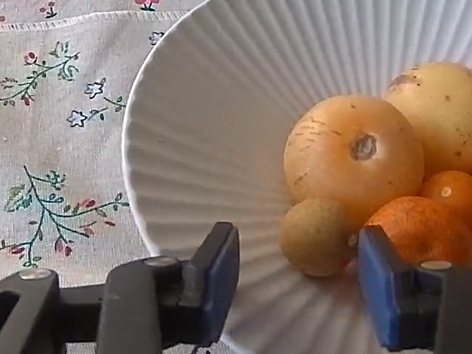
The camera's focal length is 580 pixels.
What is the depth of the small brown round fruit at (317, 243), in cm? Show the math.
Physical size: about 2.5 cm
Edges: (317, 199), (317, 277)
Apparent size = 277 - 199 = 78 px
Depth = focal length * physical size / apparent size = 580 * 2.5 / 78 = 18.6 cm
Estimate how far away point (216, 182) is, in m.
0.198
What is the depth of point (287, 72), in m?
0.248
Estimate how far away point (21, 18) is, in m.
0.283
